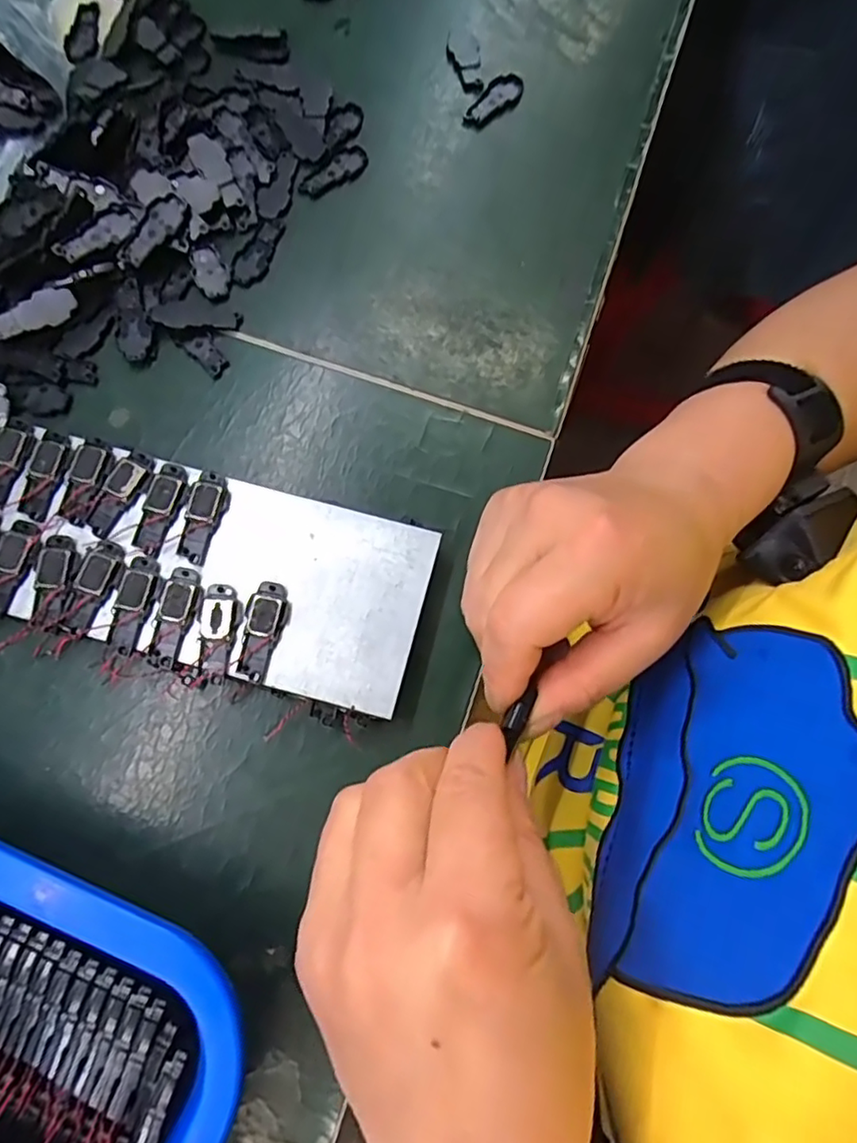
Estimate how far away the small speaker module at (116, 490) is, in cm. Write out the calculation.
Opposite edges: (143, 455), (93, 533)
True span ≈ 3.9 cm
Span in pixels = √((143 - 93)² + (533 - 455)²) = 93 px
Focal length ≈ 610 px
Distance from the camera = focal length × true span / span in pixels = 610 × 3.9 / 93 = 25.6 cm
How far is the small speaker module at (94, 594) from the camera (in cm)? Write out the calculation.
Opposite edges: (111, 542), (69, 635)
True span ≈ 4.1 cm
Span in pixels = √((111 - 69)² + (635 - 542)²) = 102 px
Distance from the camera = focal length × true span / span in pixels = 610 × 4.1 / 102 = 24.5 cm
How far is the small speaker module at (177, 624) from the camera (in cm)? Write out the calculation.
Opposite edges: (188, 567), (161, 666)
True span ≈ 4.1 cm
Span in pixels = √((188 - 161)² + (666 - 567)²) = 103 px
Distance from the camera = focal length × true span / span in pixels = 610 × 4.1 / 103 = 24.3 cm
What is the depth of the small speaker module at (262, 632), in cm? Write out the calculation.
Opposite edges: (279, 584), (245, 678)
True span ≈ 4.0 cm
Span in pixels = √((279 - 245)² + (678 - 584)²) = 100 px
Distance from the camera = focal length × true span / span in pixels = 610 × 4.0 / 100 = 24.4 cm
